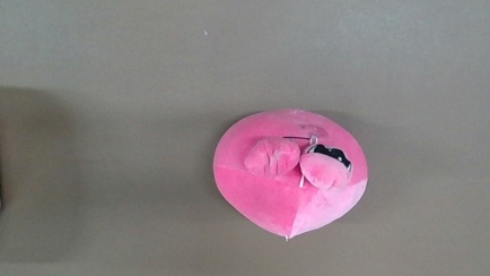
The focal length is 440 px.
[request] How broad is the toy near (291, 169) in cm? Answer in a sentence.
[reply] My estimate is 17.4cm.
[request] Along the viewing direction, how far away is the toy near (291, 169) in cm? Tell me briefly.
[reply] Maybe 46.5cm.
